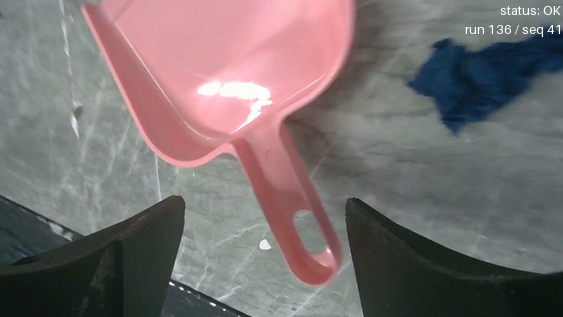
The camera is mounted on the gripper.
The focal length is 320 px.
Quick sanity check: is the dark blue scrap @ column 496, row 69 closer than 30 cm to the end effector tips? Yes.
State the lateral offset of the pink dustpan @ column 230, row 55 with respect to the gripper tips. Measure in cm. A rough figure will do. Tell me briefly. About 2 cm to the left, I think.
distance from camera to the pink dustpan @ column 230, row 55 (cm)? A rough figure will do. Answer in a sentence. The depth is 18 cm.
